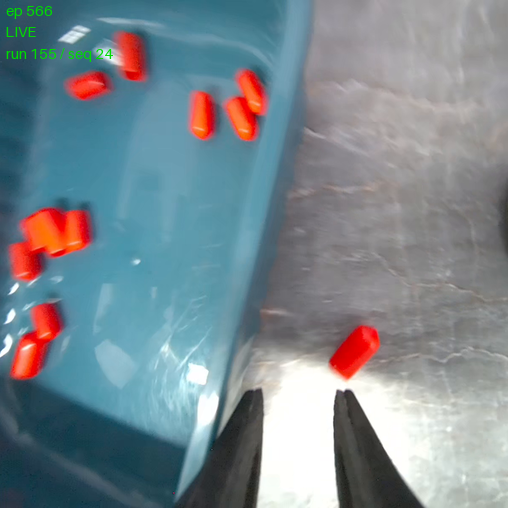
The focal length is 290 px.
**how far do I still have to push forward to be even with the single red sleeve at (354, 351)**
28 millimetres.

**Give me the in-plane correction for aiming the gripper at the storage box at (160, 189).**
Left: 68 millimetres / up: 49 millimetres.

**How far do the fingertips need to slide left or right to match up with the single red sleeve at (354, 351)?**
Right: 25 millimetres.

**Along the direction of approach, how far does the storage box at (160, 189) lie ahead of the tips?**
75 millimetres.

